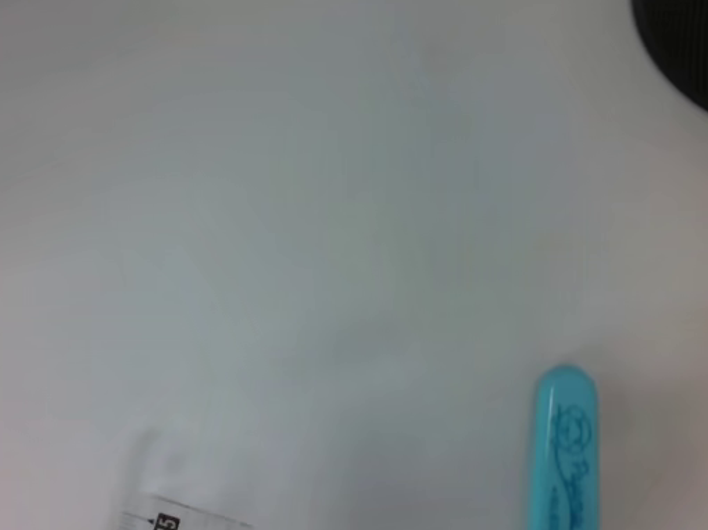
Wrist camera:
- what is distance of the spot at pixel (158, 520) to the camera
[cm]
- The spot at pixel (158, 520) sits about 20.1 cm away.
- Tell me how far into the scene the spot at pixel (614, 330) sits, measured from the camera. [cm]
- Somewhere near 21.4 cm.
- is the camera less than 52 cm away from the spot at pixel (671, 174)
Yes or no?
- Yes
